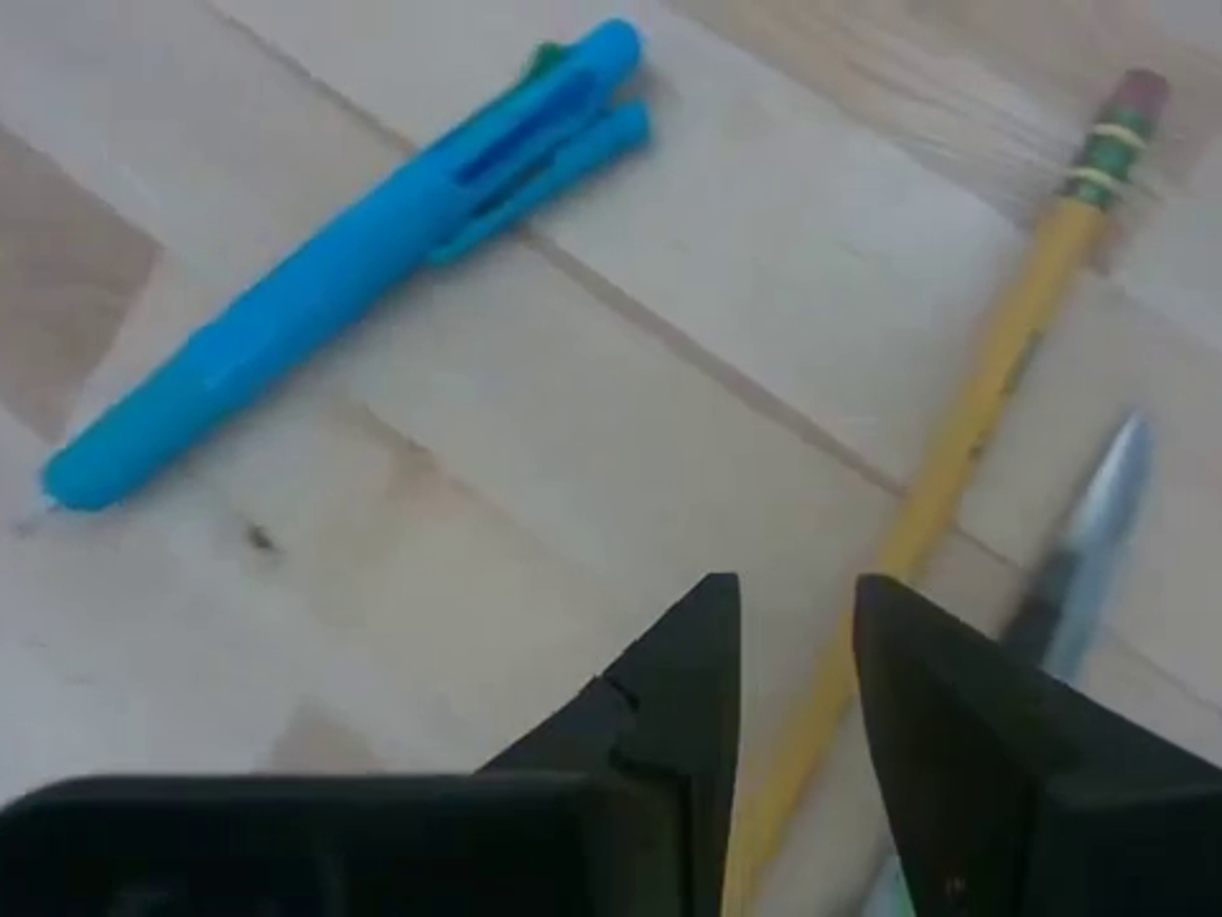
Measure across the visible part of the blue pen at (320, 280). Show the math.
True size ≈ 13.2 cm
Edge pixels: (43, 472), (637, 63)
Size in pixels = √((637 − 43)² + (472 − 63)²) = 721 px
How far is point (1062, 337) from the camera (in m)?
0.129
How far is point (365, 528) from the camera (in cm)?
15.2
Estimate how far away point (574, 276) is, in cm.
14.3
